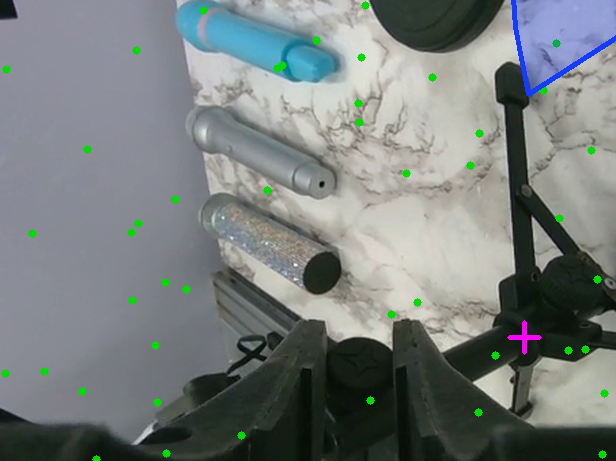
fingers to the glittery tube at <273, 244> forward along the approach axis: 23.8 centimetres
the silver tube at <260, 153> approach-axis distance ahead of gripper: 28.7 centimetres
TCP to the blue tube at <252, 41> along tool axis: 31.7 centimetres
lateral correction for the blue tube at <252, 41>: left
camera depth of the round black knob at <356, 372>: 14.5 centimetres
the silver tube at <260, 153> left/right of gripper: left
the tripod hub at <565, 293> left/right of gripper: right
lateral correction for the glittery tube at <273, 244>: left
